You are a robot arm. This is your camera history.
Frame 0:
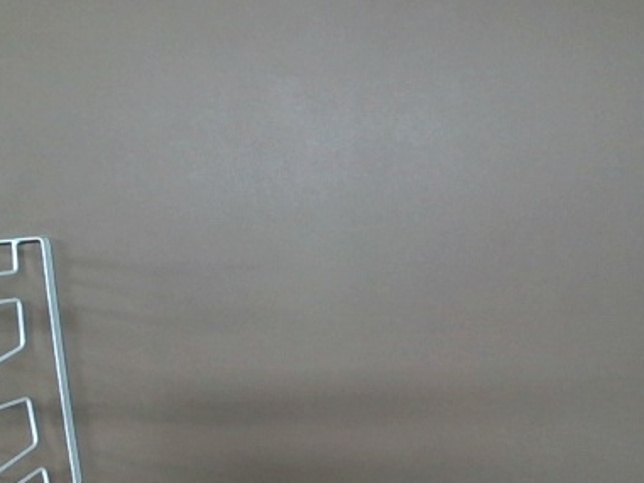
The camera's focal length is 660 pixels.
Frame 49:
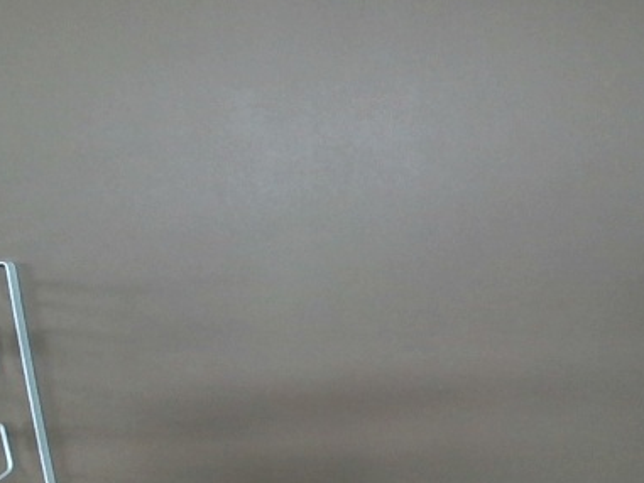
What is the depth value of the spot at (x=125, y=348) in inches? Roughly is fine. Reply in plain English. The camera depth at the spot at (x=125, y=348) is 23 inches.
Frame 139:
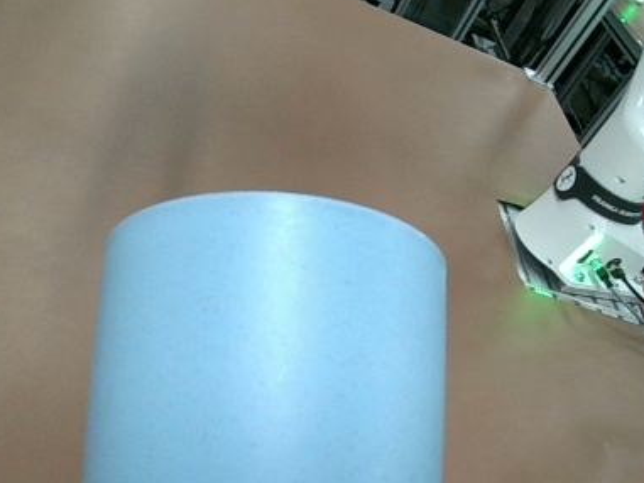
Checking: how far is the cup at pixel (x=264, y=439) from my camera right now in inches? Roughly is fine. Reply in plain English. The range from the camera to the cup at pixel (x=264, y=439) is 4 inches.
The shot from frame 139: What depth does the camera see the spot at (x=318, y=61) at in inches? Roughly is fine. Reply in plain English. The camera sees the spot at (x=318, y=61) at a depth of 46 inches.
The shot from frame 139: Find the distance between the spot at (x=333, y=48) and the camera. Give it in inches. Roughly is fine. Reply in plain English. The distance between the lens and the spot at (x=333, y=48) is 49 inches.
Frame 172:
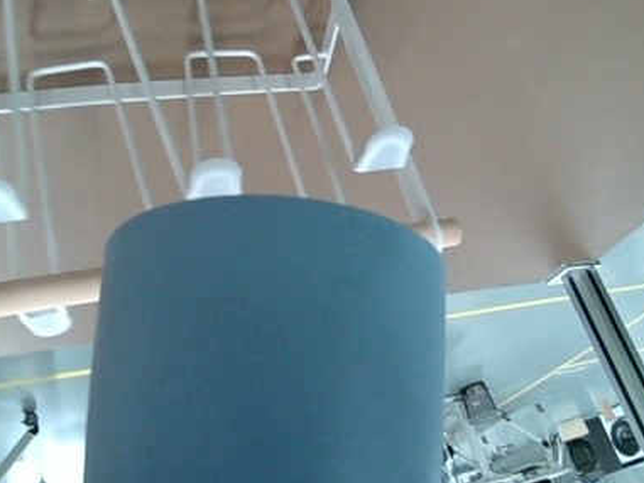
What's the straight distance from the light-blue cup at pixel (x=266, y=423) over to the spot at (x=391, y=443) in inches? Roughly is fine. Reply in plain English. Measured point to point, the light-blue cup at pixel (x=266, y=423) and the spot at (x=391, y=443) are 1 inch apart.
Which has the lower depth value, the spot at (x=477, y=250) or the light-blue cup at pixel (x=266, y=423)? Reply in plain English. Comparing how far the spot at (x=477, y=250) and the light-blue cup at pixel (x=266, y=423) are from the camera, the nearer is the light-blue cup at pixel (x=266, y=423).
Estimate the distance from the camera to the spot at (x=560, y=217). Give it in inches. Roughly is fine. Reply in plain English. The spot at (x=560, y=217) appears at a camera distance of 31 inches.
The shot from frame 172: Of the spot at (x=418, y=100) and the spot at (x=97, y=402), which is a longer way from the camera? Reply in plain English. Ranking the spot at (x=418, y=100) and the spot at (x=97, y=402) by depth, the farther comes out as the spot at (x=418, y=100).
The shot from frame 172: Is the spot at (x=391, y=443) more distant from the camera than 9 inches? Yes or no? No
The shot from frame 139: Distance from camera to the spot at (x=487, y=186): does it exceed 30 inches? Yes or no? Yes
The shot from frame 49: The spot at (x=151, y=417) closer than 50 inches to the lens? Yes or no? Yes
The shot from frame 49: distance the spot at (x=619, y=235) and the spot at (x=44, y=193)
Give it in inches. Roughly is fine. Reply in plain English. In the real scene, the spot at (x=619, y=235) and the spot at (x=44, y=193) are separated by 20 inches, point to point.
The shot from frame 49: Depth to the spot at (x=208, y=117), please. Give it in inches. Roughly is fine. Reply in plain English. The distance between the lens and the spot at (x=208, y=117) is 22 inches.
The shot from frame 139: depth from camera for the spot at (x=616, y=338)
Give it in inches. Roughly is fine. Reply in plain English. The spot at (x=616, y=338) lies at roughly 37 inches from the camera.
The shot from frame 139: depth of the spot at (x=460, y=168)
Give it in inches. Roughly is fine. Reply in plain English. The camera sees the spot at (x=460, y=168) at a depth of 43 inches.
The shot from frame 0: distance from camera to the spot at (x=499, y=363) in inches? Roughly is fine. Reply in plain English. The camera's distance to the spot at (x=499, y=363) comes out to 23 inches.
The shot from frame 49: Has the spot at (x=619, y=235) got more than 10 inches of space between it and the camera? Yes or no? Yes
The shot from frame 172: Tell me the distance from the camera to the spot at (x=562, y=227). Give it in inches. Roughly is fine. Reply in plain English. From where the picture was taken, the spot at (x=562, y=227) is about 32 inches away.
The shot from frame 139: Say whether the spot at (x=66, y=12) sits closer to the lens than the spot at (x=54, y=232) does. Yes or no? No
